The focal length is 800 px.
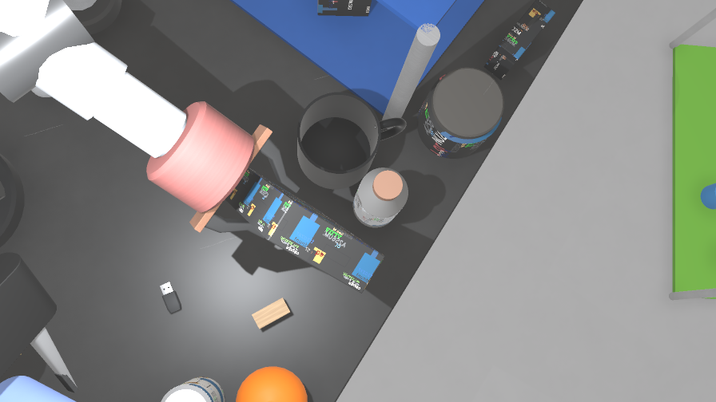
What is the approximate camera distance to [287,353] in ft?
3.029

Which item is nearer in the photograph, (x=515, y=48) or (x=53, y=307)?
(x=53, y=307)

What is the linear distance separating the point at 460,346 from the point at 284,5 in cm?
105.4

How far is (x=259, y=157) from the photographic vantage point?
95.7 centimetres

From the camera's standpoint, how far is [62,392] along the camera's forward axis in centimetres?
89.8

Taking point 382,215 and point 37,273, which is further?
point 37,273

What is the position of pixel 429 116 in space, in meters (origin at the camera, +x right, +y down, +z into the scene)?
(0.080, -0.094, 0.890)

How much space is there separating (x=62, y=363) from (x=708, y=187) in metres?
1.602

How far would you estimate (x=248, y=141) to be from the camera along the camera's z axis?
2.072 ft

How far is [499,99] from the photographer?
87.9 cm

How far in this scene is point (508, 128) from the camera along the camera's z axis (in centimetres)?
189.4

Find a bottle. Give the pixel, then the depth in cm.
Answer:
[379,197], 81.8 cm

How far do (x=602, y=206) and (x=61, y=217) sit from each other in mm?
1327

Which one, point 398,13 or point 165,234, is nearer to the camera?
point 398,13

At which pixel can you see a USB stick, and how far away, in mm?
(170, 298), 913 mm

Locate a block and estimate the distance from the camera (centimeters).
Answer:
[271,313], 90.5 centimeters

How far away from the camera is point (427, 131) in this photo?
0.921 meters

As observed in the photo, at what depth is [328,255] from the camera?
610mm

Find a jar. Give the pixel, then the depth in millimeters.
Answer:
[460, 112], 873 millimeters

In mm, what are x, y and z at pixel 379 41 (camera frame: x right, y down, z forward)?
(27, -197, 982)

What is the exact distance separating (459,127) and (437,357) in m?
1.026
